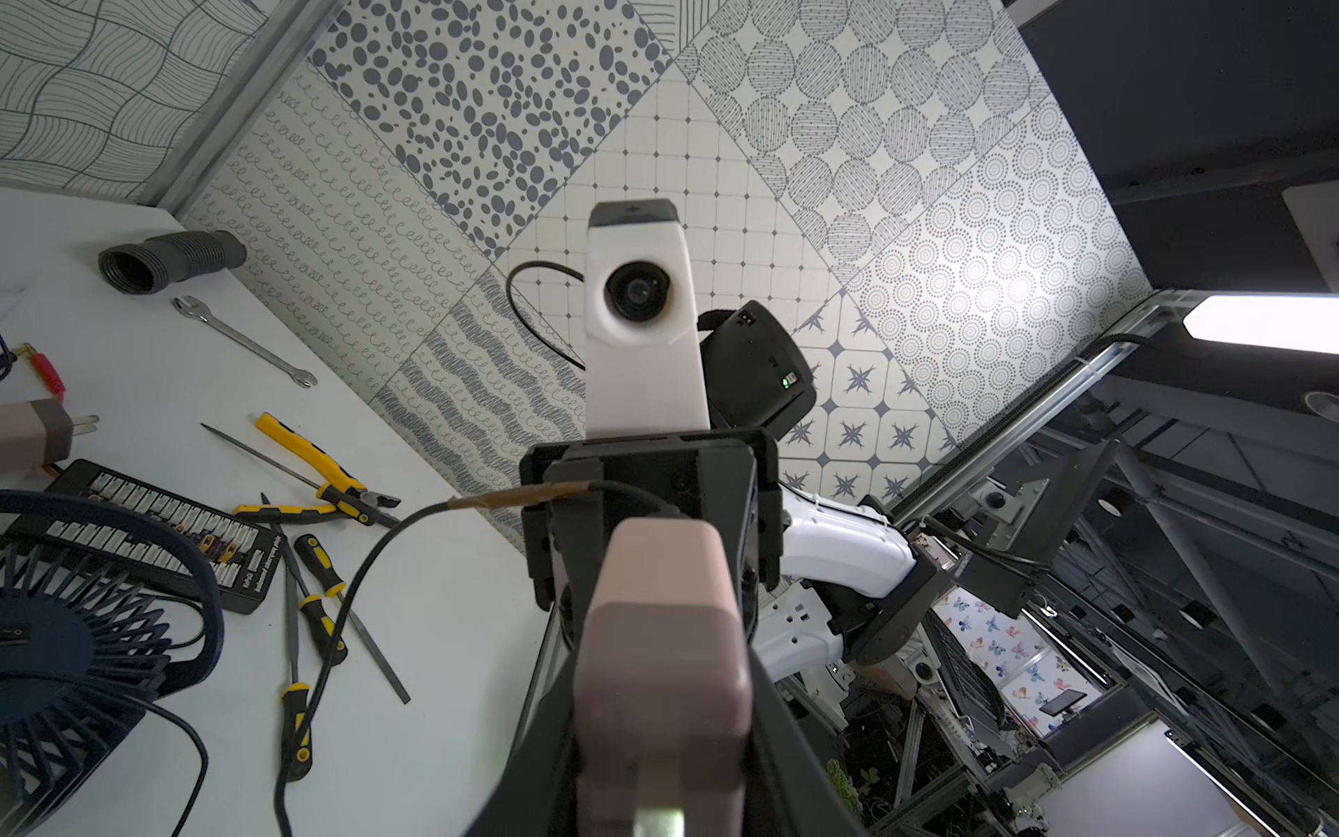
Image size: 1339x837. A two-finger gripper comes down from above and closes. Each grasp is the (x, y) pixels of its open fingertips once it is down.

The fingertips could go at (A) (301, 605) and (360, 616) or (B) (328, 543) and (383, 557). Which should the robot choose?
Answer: A

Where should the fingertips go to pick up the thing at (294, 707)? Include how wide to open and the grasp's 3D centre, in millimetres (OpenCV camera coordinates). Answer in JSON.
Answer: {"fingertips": [[294, 632], [349, 640]], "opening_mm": 41, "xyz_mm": [-266, 168, 370]}

